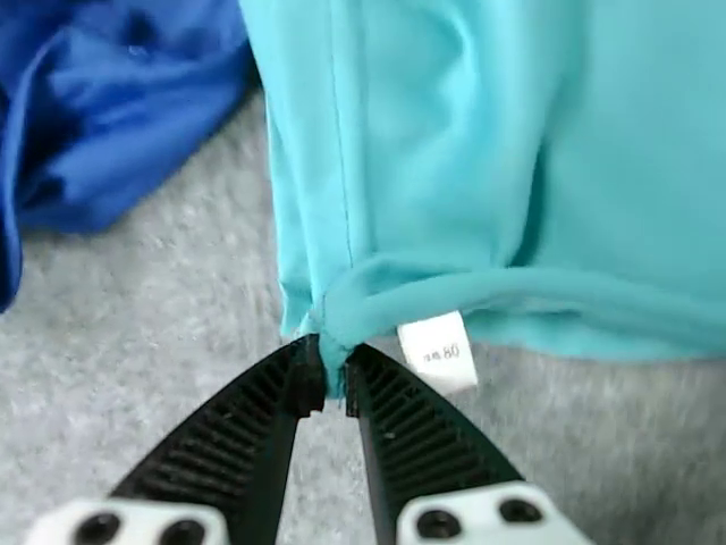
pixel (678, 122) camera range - 12.6 cm
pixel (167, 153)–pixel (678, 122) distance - 13.0 cm
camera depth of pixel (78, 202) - 14.3 cm
